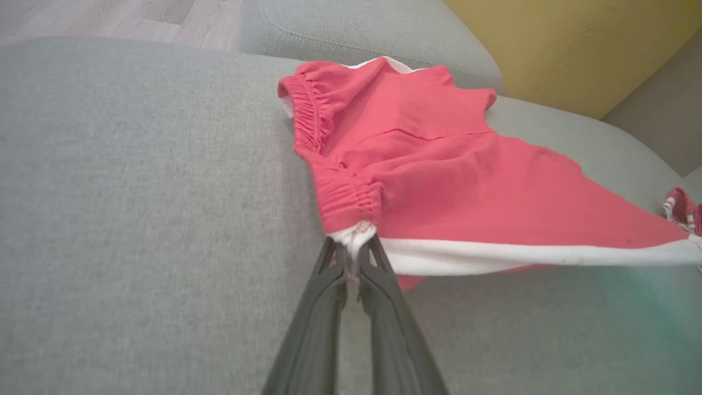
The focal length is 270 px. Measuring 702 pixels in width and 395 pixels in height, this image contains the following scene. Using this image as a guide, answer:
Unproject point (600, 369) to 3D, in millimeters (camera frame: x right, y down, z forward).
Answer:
(177, 114, 180)

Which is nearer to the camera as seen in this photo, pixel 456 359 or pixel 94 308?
pixel 94 308

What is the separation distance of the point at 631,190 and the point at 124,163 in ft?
1.778

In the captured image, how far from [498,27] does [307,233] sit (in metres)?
0.804

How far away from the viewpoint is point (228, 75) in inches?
10.08

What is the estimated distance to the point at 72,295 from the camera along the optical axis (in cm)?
12.3

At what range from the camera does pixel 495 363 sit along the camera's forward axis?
161 mm

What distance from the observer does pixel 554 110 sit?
1.481 feet

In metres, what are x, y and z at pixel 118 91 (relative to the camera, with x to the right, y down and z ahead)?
(-0.188, -0.094, 0.207)

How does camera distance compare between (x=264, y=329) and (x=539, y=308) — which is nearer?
(x=264, y=329)

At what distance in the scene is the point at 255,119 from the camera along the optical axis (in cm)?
22.3

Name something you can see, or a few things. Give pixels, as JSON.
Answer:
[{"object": "garment", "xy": [395, 105]}]

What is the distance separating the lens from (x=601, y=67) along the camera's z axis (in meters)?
0.549

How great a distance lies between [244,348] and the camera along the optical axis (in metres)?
0.130

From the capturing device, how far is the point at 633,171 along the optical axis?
1.245 ft

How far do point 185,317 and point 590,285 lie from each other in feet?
0.967

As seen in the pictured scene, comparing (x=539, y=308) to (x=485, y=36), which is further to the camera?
(x=485, y=36)

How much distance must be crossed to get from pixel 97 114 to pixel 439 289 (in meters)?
0.274
